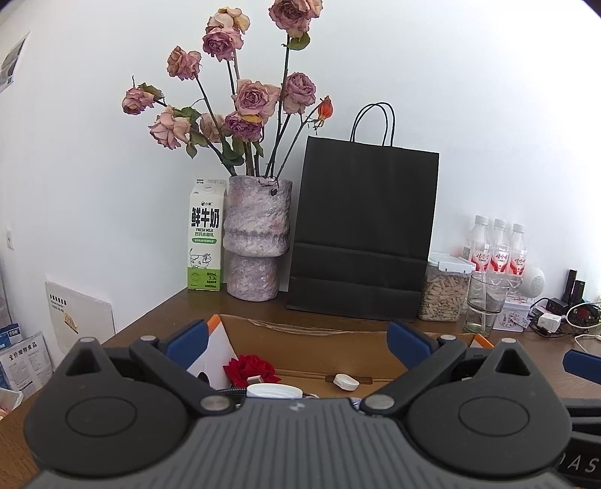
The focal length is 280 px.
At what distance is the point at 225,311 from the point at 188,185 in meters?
0.33

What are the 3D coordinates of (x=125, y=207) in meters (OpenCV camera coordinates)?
(-0.482, -0.123, 0.670)

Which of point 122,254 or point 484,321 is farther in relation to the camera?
point 122,254

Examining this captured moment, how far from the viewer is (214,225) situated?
552 mm

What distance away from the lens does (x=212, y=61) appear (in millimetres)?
565

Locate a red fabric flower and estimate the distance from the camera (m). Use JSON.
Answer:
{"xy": [251, 368], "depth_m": 0.276}

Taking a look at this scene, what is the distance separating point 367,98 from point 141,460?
665mm

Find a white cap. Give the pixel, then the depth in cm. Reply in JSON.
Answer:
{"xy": [274, 391], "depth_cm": 19.0}

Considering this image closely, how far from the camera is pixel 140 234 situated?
678 millimetres

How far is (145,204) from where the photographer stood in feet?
2.17

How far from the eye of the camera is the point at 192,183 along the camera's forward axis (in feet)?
2.08

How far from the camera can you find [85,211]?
2.272 feet

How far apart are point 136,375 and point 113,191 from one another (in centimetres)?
78.6

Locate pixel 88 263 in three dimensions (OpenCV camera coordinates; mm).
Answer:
(-677, 40, 724)

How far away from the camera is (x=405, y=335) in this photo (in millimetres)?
113

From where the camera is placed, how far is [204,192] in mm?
543

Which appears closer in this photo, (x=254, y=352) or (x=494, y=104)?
(x=254, y=352)

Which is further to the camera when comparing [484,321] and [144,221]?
[144,221]

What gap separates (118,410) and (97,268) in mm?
898
